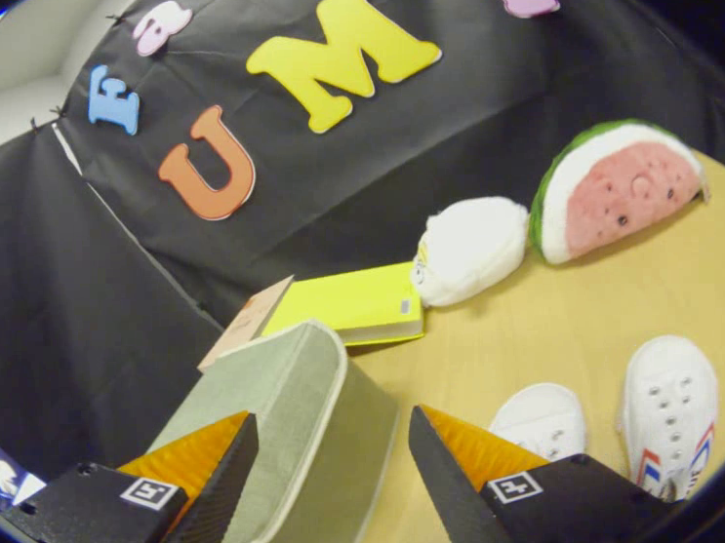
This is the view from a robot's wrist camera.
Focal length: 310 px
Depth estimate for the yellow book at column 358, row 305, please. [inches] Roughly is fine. 19 inches
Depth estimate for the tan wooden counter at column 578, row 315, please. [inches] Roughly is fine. 11 inches
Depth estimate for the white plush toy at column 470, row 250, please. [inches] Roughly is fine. 15 inches
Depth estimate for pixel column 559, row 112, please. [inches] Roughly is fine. 17 inches
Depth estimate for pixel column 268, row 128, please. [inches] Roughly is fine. 23 inches
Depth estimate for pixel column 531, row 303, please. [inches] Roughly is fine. 13 inches
